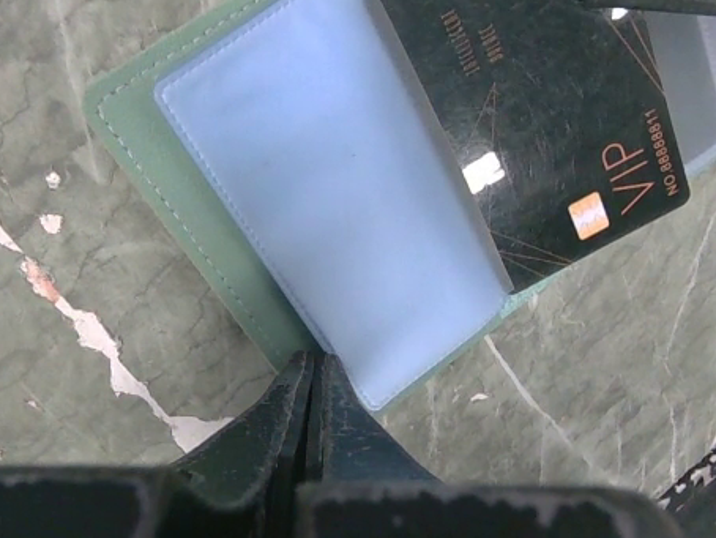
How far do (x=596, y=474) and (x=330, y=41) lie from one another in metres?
0.16

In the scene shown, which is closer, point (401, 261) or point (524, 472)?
point (401, 261)

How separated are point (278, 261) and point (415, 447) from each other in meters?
0.07

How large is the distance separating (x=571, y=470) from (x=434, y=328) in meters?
0.08

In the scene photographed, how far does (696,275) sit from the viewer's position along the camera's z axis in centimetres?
20.1

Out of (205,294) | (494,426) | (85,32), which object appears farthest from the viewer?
(494,426)

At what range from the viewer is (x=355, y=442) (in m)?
0.09

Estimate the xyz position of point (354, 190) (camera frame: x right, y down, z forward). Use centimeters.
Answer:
(-0.1, -1.8, 14.1)

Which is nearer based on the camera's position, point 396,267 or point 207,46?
point 207,46

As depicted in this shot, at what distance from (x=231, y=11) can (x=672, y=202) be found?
0.12 metres

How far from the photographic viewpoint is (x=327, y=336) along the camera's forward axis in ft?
0.49

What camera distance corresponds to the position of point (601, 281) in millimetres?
185

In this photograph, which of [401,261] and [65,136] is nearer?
[65,136]

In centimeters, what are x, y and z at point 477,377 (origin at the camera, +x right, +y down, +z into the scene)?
(3.4, 3.1, 17.6)

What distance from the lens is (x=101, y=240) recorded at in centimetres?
12.8

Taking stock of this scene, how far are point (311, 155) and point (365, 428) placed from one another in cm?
6.5

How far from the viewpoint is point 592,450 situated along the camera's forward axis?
0.20 metres

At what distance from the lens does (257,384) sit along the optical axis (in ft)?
0.49

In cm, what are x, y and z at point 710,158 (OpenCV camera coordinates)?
(10.5, -3.3, 18.8)

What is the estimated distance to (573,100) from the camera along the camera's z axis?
147 mm

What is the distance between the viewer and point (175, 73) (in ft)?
0.40

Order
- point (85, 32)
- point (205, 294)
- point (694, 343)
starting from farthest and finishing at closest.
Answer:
point (694, 343)
point (205, 294)
point (85, 32)
